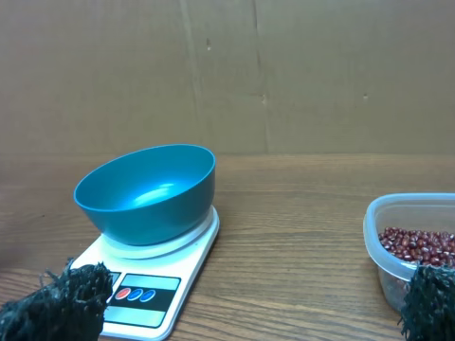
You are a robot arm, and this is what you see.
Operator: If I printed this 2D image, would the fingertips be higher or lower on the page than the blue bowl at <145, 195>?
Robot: lower
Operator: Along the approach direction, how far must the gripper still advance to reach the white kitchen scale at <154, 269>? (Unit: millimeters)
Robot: around 188mm
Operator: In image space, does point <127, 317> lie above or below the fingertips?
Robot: below
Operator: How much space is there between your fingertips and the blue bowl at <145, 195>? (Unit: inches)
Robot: around 15.0in
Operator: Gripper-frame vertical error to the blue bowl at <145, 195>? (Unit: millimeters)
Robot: 145mm down
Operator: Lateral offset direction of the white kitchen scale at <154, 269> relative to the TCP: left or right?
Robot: left
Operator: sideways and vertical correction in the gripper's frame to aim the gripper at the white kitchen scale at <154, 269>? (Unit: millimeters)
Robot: 120mm to the left, 169mm down
